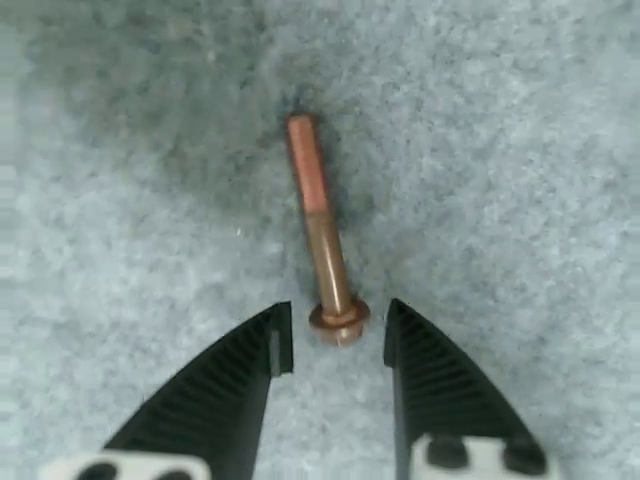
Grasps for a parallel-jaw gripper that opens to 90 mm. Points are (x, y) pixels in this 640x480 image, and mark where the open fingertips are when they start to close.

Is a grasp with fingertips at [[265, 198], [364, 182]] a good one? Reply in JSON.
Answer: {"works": true}

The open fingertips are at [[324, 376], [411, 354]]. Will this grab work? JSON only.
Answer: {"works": false, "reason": "misses"}

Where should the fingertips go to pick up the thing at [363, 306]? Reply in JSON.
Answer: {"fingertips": [[273, 244], [372, 215]]}

